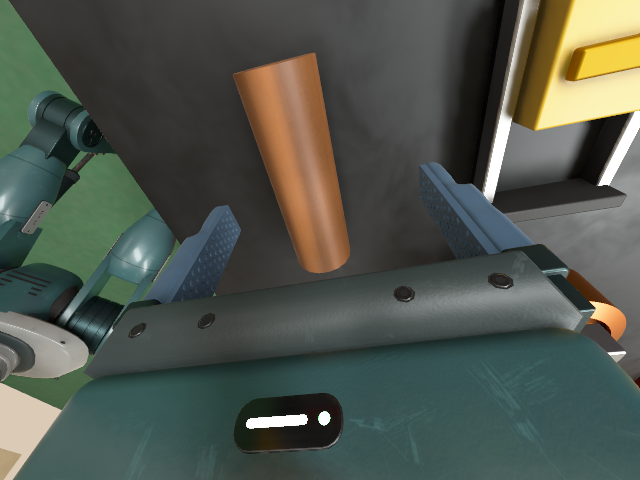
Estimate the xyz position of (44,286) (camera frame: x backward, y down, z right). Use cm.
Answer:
(-50.2, 9.2, -54.5)

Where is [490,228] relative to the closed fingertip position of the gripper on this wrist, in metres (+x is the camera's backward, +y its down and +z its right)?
(0.065, 0.020, 0.057)

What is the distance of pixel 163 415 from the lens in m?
0.049

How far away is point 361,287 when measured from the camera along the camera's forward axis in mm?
63

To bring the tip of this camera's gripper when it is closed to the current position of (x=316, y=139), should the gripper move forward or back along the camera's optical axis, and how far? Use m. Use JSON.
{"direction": "forward", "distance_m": 0.027}

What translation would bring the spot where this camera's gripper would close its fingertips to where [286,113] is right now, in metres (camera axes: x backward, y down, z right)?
(-0.010, -0.057, -0.022)

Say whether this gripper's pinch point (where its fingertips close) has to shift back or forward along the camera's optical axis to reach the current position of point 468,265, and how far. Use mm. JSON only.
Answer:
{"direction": "back", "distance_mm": 90}

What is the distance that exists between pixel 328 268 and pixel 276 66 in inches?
6.47

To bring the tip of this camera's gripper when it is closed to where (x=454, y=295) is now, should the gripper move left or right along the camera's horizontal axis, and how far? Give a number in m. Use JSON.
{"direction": "right", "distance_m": 0.028}

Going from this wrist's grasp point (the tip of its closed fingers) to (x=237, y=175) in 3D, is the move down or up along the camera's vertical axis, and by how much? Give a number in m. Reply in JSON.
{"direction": "up", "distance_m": 0.039}

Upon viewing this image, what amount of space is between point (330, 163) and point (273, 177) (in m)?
0.045

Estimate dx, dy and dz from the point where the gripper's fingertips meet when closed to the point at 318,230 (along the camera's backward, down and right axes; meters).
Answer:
(-0.066, 0.015, -0.002)

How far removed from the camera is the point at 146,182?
0.252m

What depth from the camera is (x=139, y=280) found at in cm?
58.9

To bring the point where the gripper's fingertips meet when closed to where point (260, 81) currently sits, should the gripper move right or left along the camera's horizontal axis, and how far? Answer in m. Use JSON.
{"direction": "left", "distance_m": 0.036}

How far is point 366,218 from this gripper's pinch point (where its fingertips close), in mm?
133

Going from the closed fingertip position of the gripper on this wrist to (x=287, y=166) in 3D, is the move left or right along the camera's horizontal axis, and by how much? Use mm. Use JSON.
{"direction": "left", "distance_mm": 24}

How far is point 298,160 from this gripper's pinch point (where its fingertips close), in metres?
0.046

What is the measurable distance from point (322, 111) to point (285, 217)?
0.291 ft

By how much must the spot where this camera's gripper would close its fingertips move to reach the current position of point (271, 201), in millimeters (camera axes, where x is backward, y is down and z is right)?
(-112, -16, -51)
